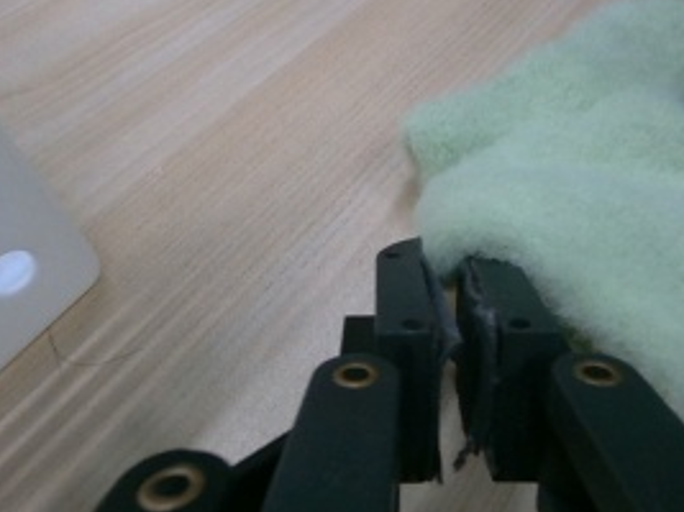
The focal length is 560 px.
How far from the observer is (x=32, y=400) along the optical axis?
0.384 feet

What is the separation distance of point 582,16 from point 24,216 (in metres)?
0.16

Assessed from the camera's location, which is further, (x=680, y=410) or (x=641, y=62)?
(x=641, y=62)

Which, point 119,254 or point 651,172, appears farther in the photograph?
point 119,254

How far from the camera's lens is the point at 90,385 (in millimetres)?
118

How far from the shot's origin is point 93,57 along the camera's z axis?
17.1 cm

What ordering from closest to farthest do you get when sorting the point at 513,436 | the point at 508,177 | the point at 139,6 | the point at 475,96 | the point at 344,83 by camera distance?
the point at 513,436, the point at 508,177, the point at 475,96, the point at 344,83, the point at 139,6

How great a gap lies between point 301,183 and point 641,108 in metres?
0.08

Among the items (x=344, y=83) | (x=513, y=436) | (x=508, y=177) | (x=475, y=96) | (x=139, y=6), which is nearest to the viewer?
(x=513, y=436)

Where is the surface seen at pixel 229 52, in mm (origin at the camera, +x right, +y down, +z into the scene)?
(-33, -60, 168)

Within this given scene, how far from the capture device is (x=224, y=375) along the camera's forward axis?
11.6 centimetres

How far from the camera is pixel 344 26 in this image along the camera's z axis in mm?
170

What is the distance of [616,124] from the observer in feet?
0.33

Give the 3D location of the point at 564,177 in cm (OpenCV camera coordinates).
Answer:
(3.8, -1.3, 9.2)

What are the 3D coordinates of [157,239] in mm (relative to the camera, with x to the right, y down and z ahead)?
(-43, -4, 135)

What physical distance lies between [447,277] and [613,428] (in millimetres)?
44

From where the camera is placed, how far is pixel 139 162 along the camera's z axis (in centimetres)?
14.8

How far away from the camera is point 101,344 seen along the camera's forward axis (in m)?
0.12

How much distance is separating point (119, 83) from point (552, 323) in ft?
0.47

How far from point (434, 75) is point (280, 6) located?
2.27 inches

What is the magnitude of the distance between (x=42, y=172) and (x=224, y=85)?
5.2cm

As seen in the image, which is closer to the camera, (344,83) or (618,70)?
(618,70)

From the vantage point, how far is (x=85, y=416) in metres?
0.11
